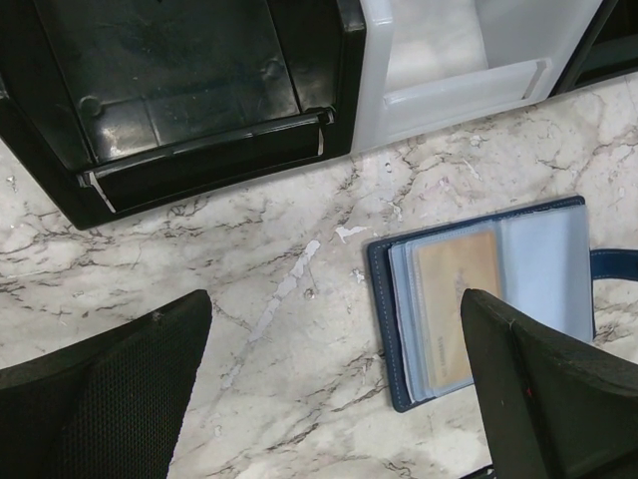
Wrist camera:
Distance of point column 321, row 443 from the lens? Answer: The depth is 24.6 centimetres.
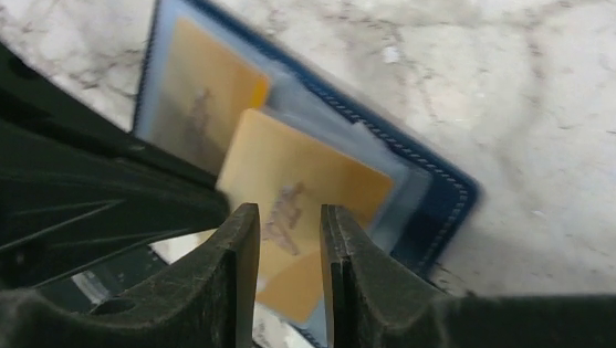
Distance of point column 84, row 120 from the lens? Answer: The depth is 15.7 centimetres.
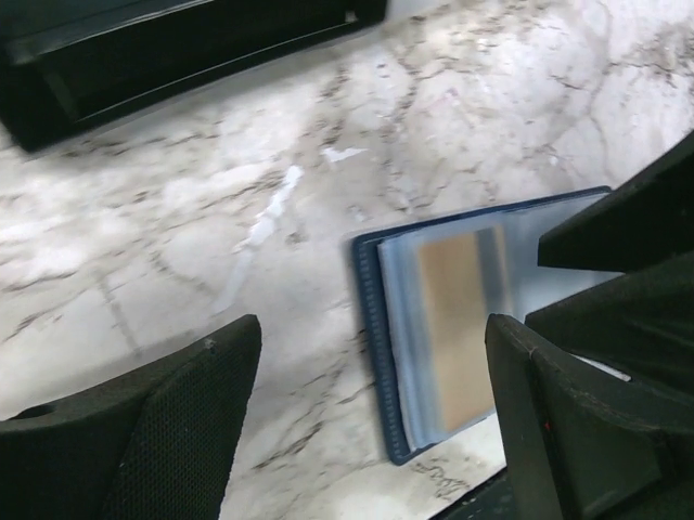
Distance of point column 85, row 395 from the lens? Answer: The depth is 8.9 centimetres.
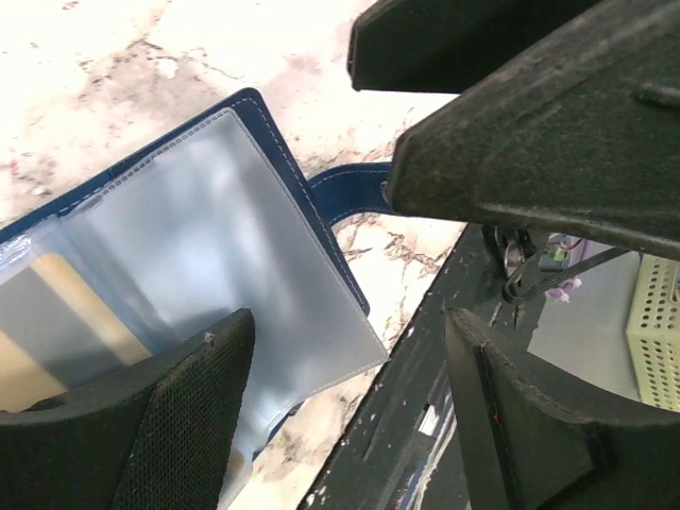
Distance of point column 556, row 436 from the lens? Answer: The depth is 6.1 centimetres.
